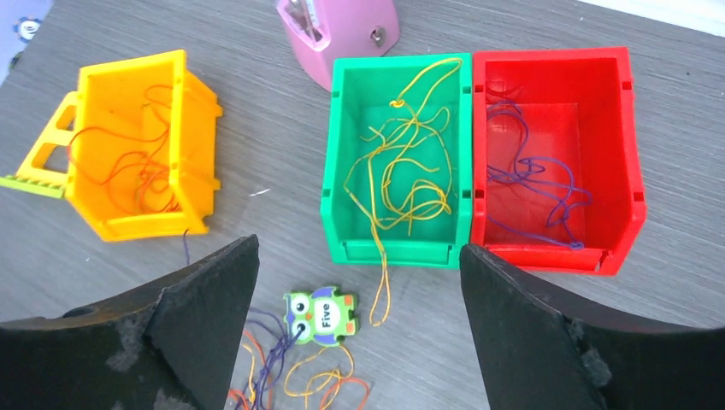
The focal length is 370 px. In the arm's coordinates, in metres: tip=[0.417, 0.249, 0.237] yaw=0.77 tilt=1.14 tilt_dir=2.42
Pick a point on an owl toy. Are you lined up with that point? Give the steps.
Owl toy: at (321, 318)
Going straight down, the gripper lands at: (400, 280)
Gap right in the picture: about -0.074 m
Gap up in the picture: about -0.036 m
Picture right, in the arm's axes = (cos(yaw), sin(yaw)) = (cos(0.77), sin(0.77)) = (0.718, 0.696)
Picture up, in the arm's axes = (-sin(yaw), cos(yaw)) = (-0.696, 0.718)
Move = gap right * picture right + gap up * picture up = -0.074 * (0.718, 0.696) + (-0.036) * (-0.696, 0.718) = (-0.028, -0.077) m
Target = tip + move = (0.417, 0.249) + (-0.028, -0.077) = (0.389, 0.172) m
Length of the move = sqrt((-0.028)^2 + (-0.077)^2) = 0.082 m
Lined up (within 0.02 m)? 0.082 >= 0.02, so no
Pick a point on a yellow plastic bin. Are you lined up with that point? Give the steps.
Yellow plastic bin: at (142, 110)
Going straight down, the gripper lands at: (400, 280)
Gap right in the picture: about -0.306 m
Gap up in the picture: about 0.201 m
Picture right, in the arm's axes = (cos(yaw), sin(yaw)) = (cos(0.77), sin(0.77)) = (0.718, 0.696)
Picture up, in the arm's axes = (-sin(yaw), cos(yaw)) = (-0.696, 0.718)
Move = gap right * picture right + gap up * picture up = -0.306 * (0.718, 0.696) + 0.201 * (-0.696, 0.718) = (-0.360, -0.069) m
Target = tip + move = (0.417, 0.249) + (-0.360, -0.069) = (0.057, 0.180) m
Length of the move = sqrt((-0.360)^2 + (-0.069)^2) = 0.367 m
Lined up (within 0.02 m)? 0.367 >= 0.02, so no
